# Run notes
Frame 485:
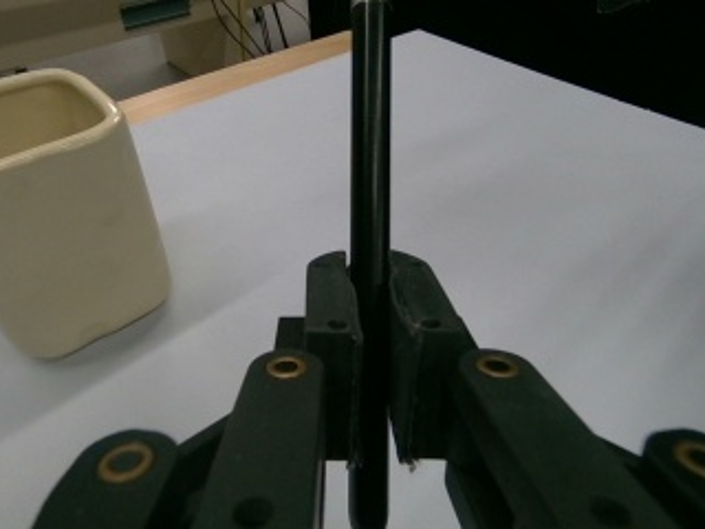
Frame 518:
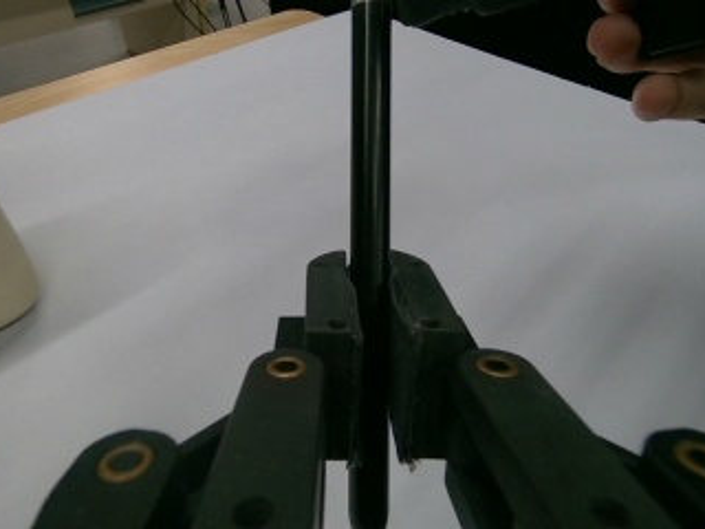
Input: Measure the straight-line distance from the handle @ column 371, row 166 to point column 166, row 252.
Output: About 8.1 inches.
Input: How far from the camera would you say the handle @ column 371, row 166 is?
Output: About 3.0 inches.
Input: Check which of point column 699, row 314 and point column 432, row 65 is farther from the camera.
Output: Point column 432, row 65.
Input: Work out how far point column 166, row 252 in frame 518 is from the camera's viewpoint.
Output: About 10.0 inches.
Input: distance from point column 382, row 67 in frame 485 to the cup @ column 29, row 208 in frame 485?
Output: About 6.1 inches.
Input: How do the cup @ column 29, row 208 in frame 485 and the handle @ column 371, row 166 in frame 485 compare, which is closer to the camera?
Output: The handle.
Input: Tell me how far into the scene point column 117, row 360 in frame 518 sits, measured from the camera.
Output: About 8.1 inches.
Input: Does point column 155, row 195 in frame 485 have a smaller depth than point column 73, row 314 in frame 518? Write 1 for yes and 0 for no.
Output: 0
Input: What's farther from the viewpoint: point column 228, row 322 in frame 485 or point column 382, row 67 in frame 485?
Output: Point column 228, row 322 in frame 485.
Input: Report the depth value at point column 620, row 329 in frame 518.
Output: About 9.3 inches.
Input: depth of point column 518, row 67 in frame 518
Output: About 17.9 inches.
